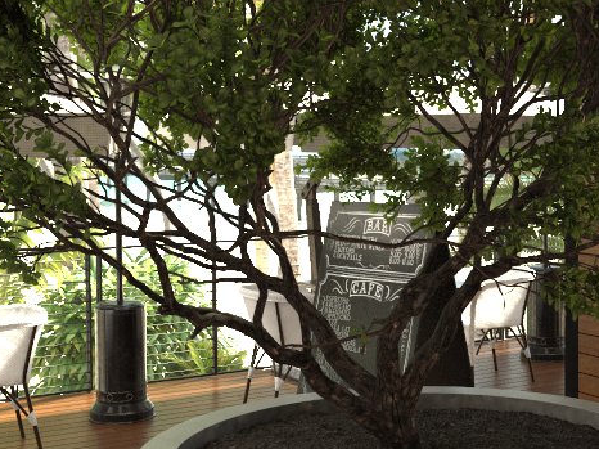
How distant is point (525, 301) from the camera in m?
7.93

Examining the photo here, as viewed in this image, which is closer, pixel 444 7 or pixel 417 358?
pixel 444 7

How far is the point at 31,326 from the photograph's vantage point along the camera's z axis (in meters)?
6.32

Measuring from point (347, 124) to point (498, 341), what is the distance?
576 centimetres

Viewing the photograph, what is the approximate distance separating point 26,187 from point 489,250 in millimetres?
852

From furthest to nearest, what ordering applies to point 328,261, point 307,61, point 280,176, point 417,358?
point 280,176 → point 328,261 → point 417,358 → point 307,61

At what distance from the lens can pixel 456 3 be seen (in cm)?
179

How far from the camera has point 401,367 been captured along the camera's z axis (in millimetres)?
5625

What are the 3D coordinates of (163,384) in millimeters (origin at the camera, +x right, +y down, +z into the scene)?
(-952, 1126, 8236)

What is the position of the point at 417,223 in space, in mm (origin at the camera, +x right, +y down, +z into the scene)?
(420, -5, 4044)

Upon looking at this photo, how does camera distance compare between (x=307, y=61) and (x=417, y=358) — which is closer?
(x=307, y=61)

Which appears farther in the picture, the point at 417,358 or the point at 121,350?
the point at 121,350

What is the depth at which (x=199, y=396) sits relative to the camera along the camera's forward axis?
7805 mm

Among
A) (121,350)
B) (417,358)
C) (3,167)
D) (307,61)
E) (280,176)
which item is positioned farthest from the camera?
(280,176)

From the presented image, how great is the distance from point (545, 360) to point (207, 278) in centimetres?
2332

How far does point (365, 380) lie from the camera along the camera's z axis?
3.10 m

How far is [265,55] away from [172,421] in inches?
220

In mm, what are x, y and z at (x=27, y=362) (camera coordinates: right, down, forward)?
(-1471, 745, 6389)

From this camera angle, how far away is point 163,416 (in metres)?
7.29

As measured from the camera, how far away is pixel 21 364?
6.37 m

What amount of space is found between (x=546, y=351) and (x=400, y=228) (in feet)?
10.9

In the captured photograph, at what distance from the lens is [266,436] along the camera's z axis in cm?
352

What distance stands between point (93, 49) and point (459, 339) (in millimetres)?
2778
